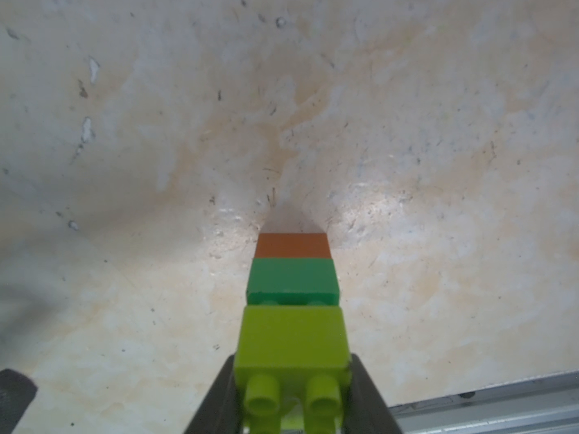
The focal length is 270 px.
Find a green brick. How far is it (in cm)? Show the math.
Pixel: (285, 281)
Edges: (248, 280), (337, 282)
Size in pixels = √((337 - 248)² + (282 - 280)²) = 89 px
Physical size ≈ 2.8 cm
Distance = focal length × physical size / size in pixels = 270 × 2.8 / 89 = 8.5 cm
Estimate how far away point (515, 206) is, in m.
0.12
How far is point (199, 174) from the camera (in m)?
0.10
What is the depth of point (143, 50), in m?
0.09
